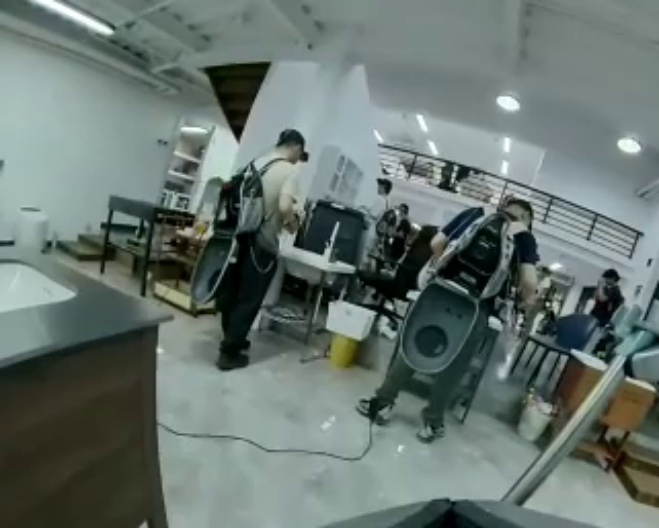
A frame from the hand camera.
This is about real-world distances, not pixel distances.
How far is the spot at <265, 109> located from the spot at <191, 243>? Roughly 4.7 feet.
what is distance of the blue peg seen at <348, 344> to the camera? There isn't a blue peg in this view.
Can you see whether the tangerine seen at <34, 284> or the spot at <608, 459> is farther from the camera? I don't see a tangerine.
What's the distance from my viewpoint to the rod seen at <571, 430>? Roughly 0.5 feet.
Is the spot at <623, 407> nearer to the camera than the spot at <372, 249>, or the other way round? The spot at <623, 407> is in front.
